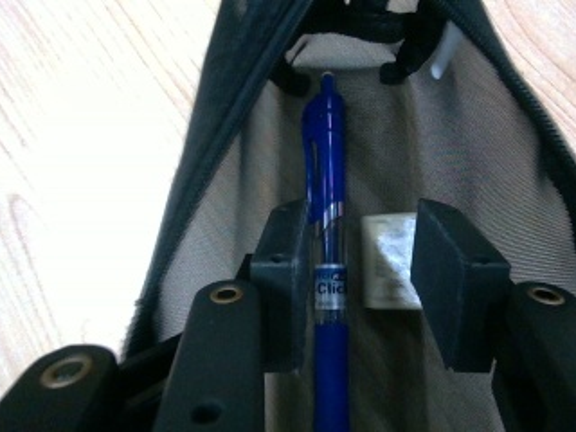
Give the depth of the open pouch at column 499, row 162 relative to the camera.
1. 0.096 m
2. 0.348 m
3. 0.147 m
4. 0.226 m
3.
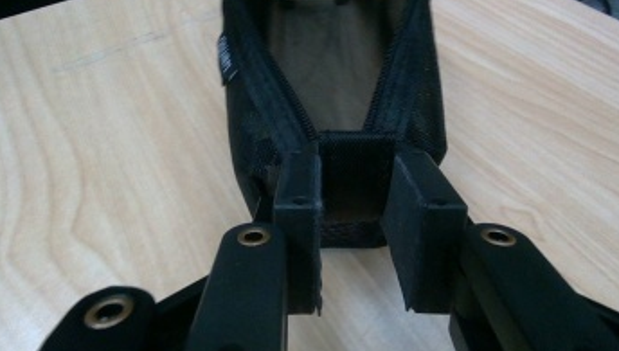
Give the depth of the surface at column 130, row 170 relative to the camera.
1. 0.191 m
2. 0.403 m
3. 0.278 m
1.
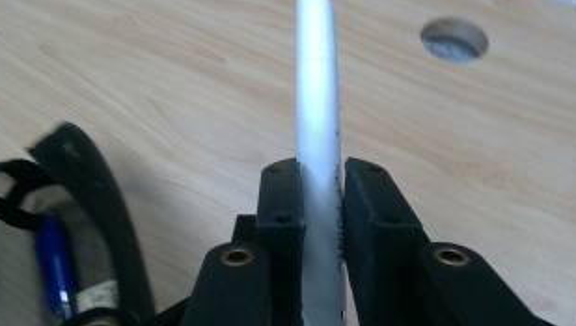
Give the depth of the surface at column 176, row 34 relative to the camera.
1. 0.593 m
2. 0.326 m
2.
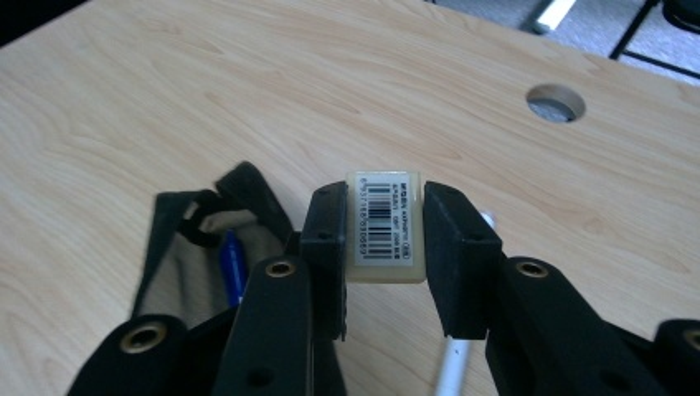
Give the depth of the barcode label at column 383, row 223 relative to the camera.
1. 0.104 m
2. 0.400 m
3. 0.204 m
1.
